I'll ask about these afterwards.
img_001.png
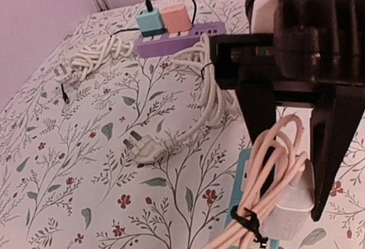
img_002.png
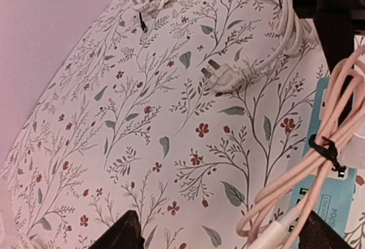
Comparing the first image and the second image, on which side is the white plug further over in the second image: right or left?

Right

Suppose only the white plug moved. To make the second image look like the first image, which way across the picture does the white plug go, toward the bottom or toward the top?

Toward the bottom

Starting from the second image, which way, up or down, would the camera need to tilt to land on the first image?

Up

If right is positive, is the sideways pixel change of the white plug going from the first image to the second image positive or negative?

Positive

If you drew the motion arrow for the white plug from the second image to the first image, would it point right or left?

Left

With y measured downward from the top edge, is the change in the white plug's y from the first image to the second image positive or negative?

Negative

